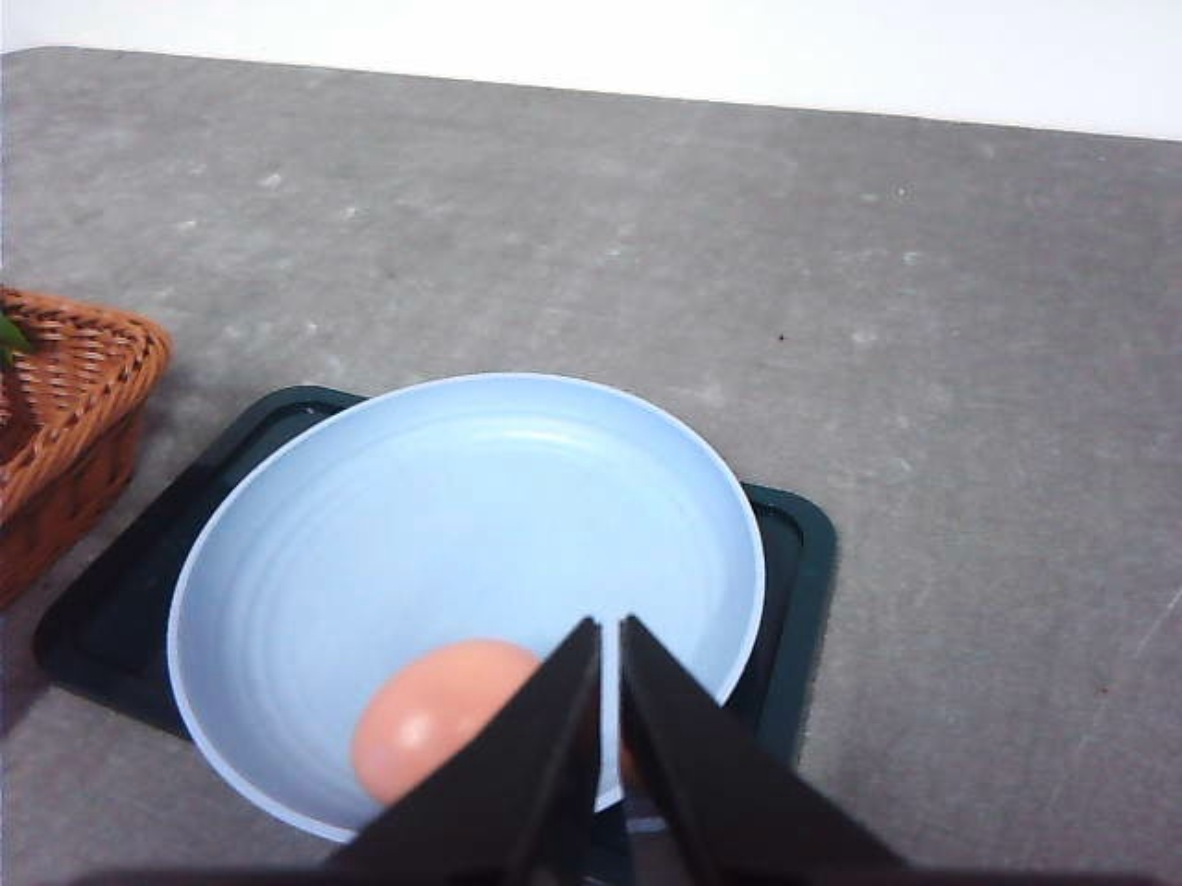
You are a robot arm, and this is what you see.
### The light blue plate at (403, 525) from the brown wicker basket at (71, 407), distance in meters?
0.13 m

